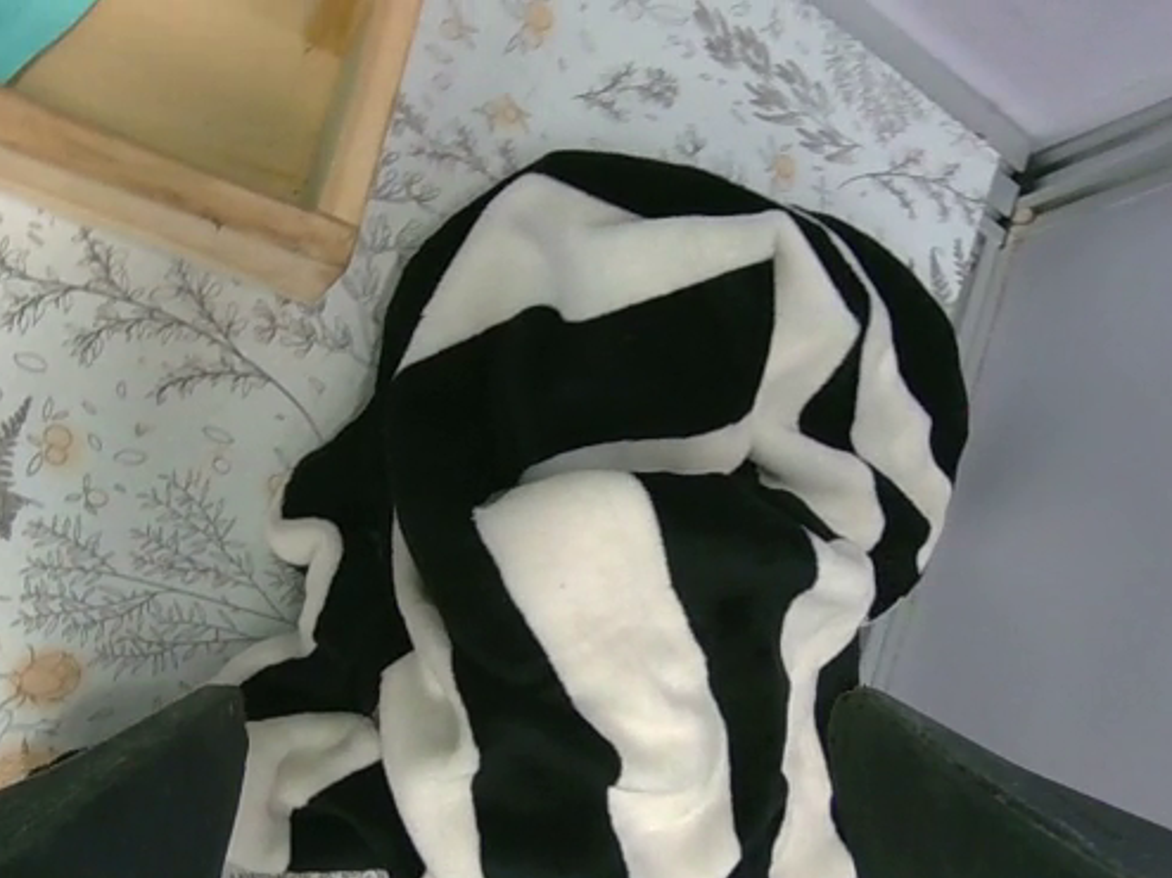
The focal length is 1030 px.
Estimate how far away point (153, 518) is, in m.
0.371
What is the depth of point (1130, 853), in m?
0.084
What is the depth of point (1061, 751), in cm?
47.9
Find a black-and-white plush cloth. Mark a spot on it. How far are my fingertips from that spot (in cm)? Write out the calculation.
Where the fingertips would meet: pixel (537, 705), depth ≈ 14.9 cm
Black-and-white plush cloth: pixel (613, 513), depth ≈ 33.0 cm
Forward = object depth − fingertip depth = 33.0 − 14.9 = 18.1 cm
Right of the fingertips ≈ 2.3 cm
Down from the fingertips ≈ -3.9 cm
Total distance = √(forward² + right² + down²) = √(18.1² + 2.3² + (-3.9)²) = 18.7 cm
